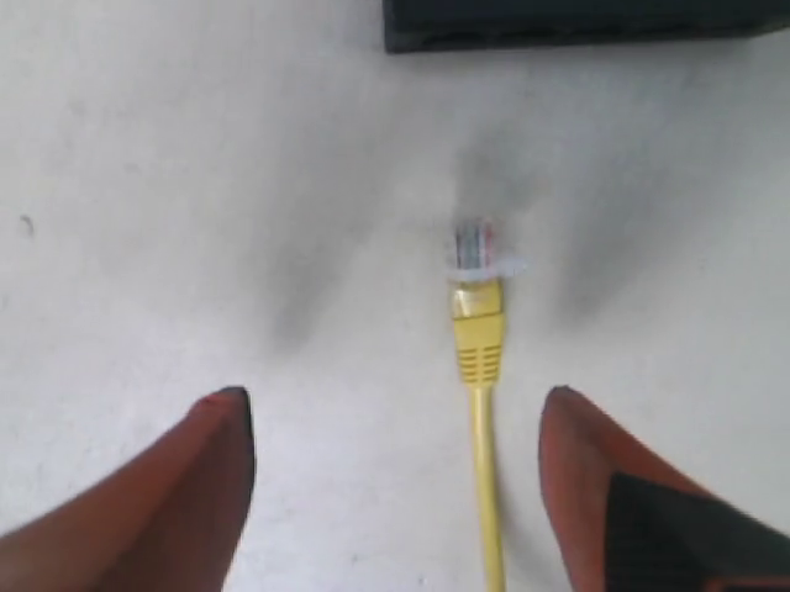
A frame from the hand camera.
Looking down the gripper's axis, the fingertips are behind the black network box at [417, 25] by 1.3 centimeters.
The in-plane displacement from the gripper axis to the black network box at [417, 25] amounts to 0.3 centimeters to the right and 7.4 centimeters up.
